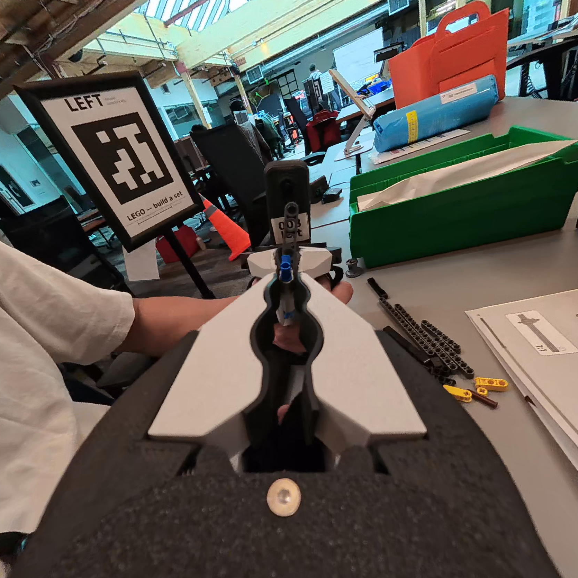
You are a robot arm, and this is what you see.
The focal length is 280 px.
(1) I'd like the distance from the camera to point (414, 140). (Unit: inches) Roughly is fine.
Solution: 40 inches
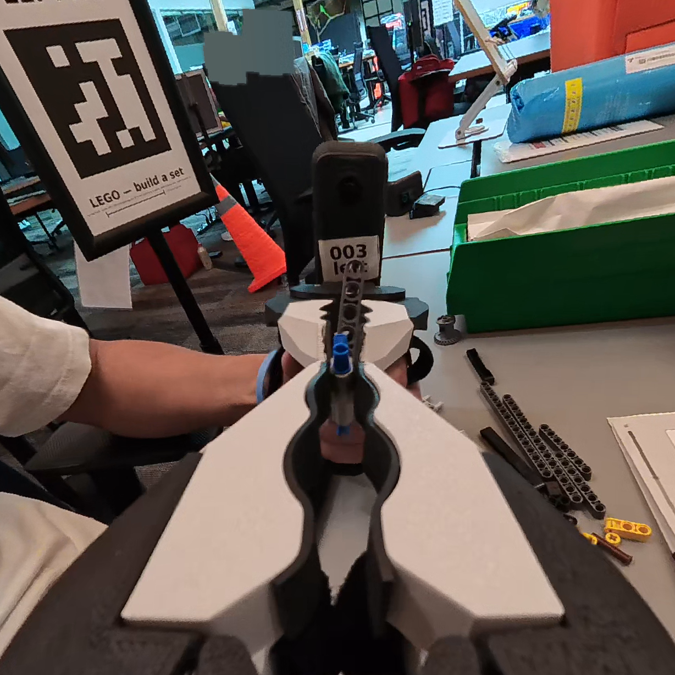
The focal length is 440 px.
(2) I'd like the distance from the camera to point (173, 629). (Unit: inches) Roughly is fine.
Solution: 2 inches
